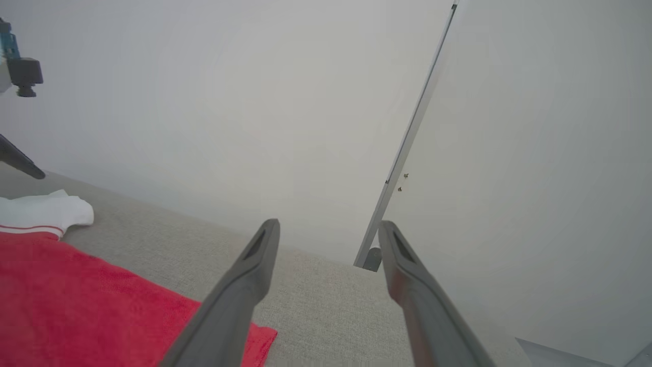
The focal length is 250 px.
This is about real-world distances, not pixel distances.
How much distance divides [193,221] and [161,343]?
8.60 inches

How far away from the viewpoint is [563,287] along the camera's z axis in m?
0.68

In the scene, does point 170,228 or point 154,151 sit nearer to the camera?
point 170,228

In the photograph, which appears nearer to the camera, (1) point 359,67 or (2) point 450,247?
(1) point 359,67

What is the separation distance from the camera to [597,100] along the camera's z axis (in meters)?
0.51

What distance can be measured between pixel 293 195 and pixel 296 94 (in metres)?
0.23

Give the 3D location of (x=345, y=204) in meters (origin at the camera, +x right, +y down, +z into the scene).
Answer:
(0.051, 0.051, 0.608)

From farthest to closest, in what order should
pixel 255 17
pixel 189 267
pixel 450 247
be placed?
pixel 450 247 > pixel 255 17 > pixel 189 267

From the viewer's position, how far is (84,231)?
1.058 feet

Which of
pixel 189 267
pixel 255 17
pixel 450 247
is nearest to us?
pixel 189 267

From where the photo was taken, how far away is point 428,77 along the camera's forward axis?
49.0cm

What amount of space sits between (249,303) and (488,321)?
45.8 centimetres

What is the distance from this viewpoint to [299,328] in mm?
281

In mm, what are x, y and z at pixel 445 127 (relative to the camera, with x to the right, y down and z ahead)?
(280, -130, 575)

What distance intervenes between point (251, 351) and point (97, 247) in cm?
23.6

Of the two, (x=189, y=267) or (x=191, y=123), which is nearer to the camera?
(x=189, y=267)

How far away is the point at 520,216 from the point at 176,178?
2.896ft

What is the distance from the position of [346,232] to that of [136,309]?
461 millimetres

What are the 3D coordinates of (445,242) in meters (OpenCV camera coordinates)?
(0.335, 0.164, 0.689)

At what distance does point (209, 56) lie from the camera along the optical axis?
51.3 cm

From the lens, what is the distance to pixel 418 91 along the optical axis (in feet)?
1.64

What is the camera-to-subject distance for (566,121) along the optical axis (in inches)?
21.13

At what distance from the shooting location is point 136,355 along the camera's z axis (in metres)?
0.21
